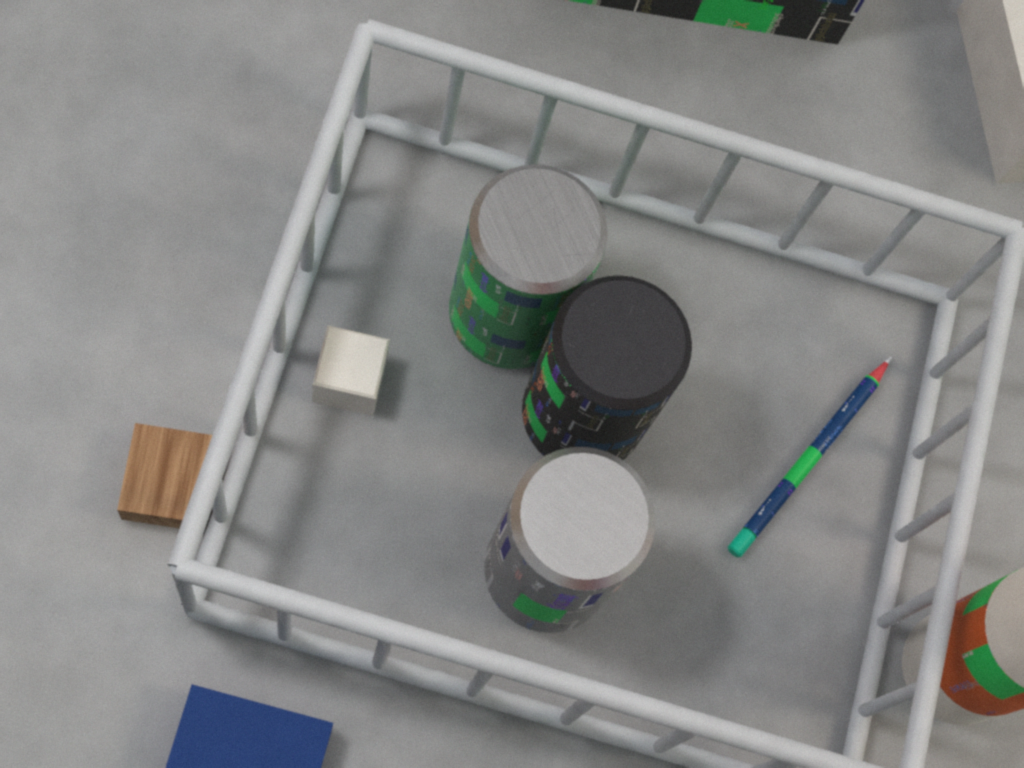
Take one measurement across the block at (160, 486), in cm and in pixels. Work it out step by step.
Actual span ≈ 4.8 cm
Edge pixels: (153, 524), (173, 429)
Span in the image = √((173 − 153)² + (524 − 429)²) = 97 px
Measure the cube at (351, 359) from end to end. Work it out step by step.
Actual span ≈ 4.1 cm
Edge pixels: (341, 408), (358, 332)
Span in the image = √((358 − 341)² + (408 − 332)²) = 78 px
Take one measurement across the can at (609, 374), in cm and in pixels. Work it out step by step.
Actual span ≈ 6.4 cm
Edge pixels: (543, 346), (668, 399)
Span in the image = √((668 − 543)² + (399 − 346)²) = 136 px
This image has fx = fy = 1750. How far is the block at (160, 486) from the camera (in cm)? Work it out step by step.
Distance from the camera = focal length × actual span ÷ span in the image = 1750 × 4.8 ÷ 97 = 86.6 cm
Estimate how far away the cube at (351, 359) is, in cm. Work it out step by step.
Distance from the camera = focal length × actual span ÷ span in the image = 1750 × 4.1 ÷ 78 = 92.0 cm
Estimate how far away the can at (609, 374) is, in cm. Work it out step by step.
Distance from the camera = focal length × actual span ÷ span in the image = 1750 × 6.4 ÷ 136 = 82.4 cm
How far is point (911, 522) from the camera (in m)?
0.888
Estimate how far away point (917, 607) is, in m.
0.841
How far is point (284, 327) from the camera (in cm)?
86.8
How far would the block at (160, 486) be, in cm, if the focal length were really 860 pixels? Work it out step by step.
Distance from the camera = focal length × actual span ÷ span in the image = 860 × 4.8 ÷ 97 = 42.6 cm
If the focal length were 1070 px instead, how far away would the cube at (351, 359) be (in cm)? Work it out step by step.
Distance from the camera = focal length × actual span ÷ span in the image = 1070 × 4.1 ÷ 78 = 56.2 cm
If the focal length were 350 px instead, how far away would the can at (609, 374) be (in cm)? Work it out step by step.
Distance from the camera = focal length × actual span ÷ span in the image = 350 × 6.4 ÷ 136 = 16.5 cm
